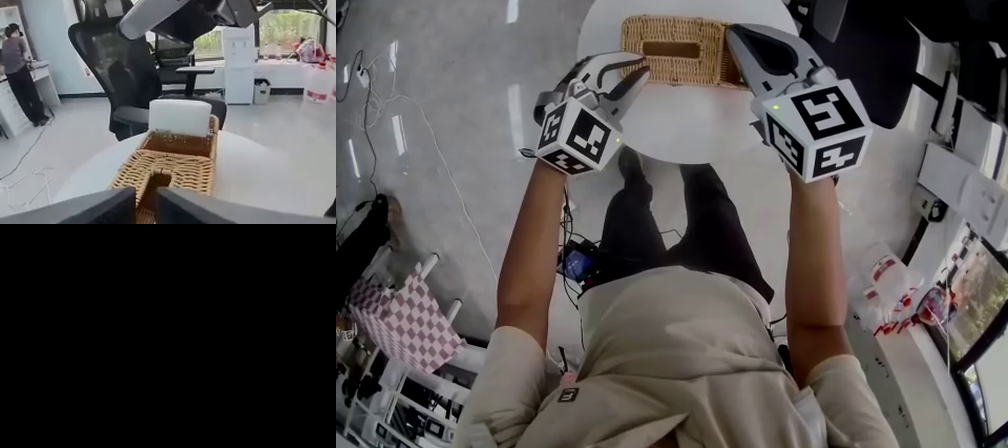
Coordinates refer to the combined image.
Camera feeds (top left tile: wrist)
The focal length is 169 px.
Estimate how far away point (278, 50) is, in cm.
174.7
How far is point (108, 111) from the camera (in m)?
2.337
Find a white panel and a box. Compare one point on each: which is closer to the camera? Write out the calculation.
White panel: at (181, 115), depth ~ 28.2 cm
Box: at (166, 174), depth ~ 22.3 cm
Comparison: 22.3 < 28.2
Closer: box
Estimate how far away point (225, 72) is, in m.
1.737
